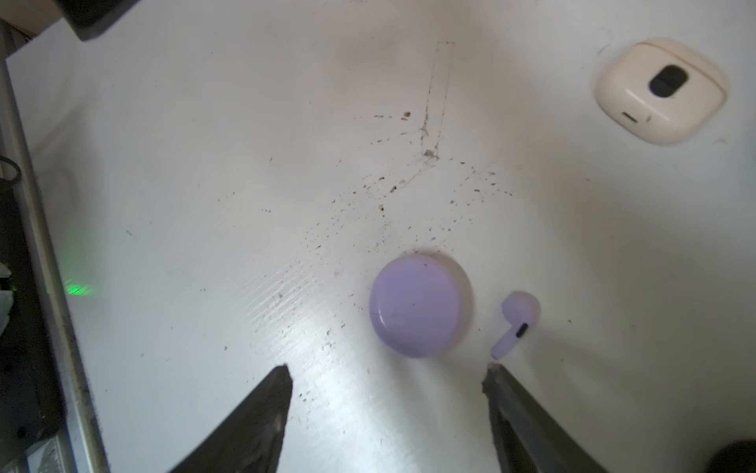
### How far is the round lilac charging case @ 419,304 from the cream-white case @ 660,90? I need it in centimeters.
about 16.0cm

### To pick up the round lilac charging case @ 419,304, how wide is it across? I need it in centimeters.
about 4.5cm

### What's the camera depth reading for the cream-white case @ 660,90? I need it in centimeters.
about 13.6cm

### Find the depth of the round lilac charging case @ 419,304. I need it in centimeters.
about 13.1cm

### What's the range from the camera to the lilac earbud @ 516,321? I need it in centimeters.
about 14.1cm

